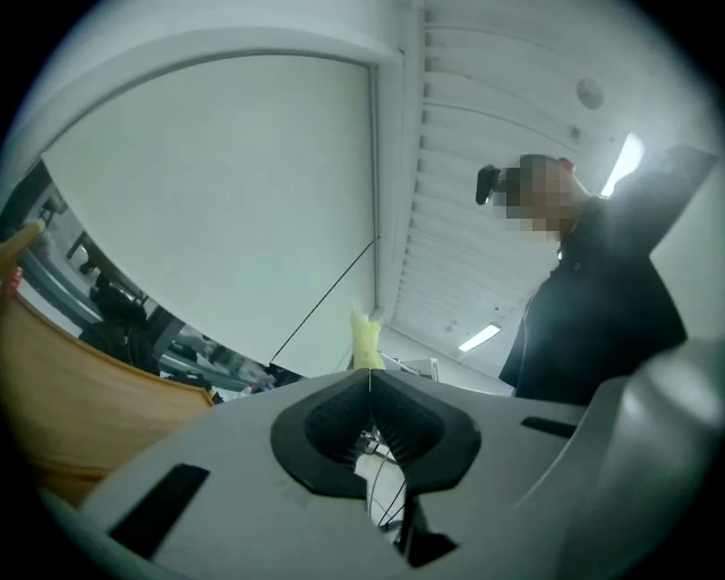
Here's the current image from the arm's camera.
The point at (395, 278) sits 275 cm from the camera.
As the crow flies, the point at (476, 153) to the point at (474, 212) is 57 cm.
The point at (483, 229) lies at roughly 153 cm from the camera.
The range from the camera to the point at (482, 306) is 220 cm.
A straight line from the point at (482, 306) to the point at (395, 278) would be 138 cm long.
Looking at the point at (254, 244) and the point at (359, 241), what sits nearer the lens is the point at (254, 244).
